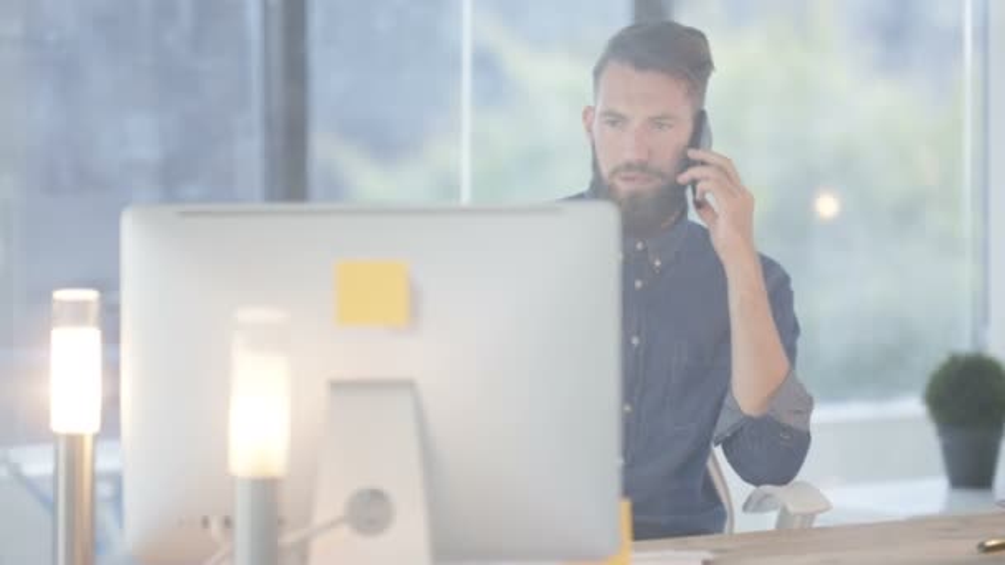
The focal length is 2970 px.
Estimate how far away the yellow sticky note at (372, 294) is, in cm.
337.5
